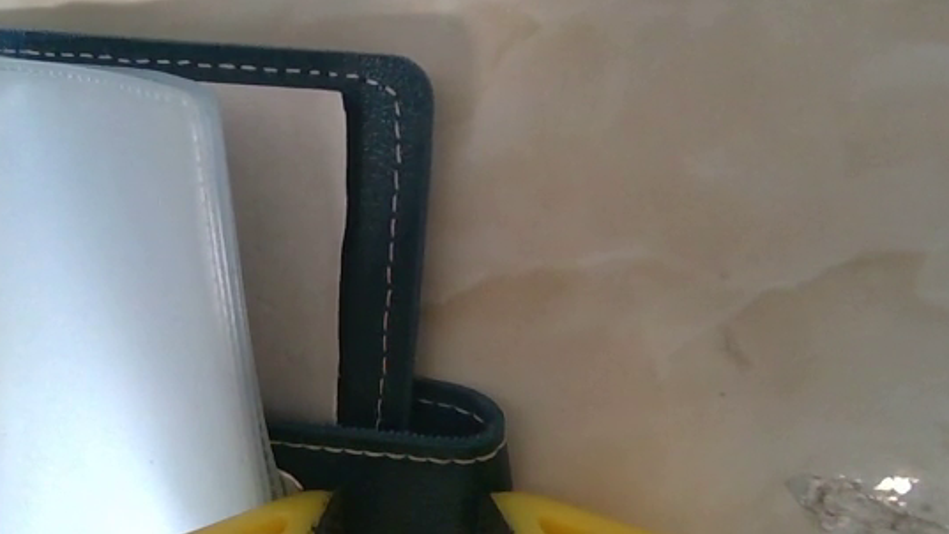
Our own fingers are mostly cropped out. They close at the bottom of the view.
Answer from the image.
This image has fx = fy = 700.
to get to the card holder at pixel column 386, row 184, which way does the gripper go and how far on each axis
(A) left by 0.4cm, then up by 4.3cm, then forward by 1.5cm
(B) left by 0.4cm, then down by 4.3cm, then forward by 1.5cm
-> A
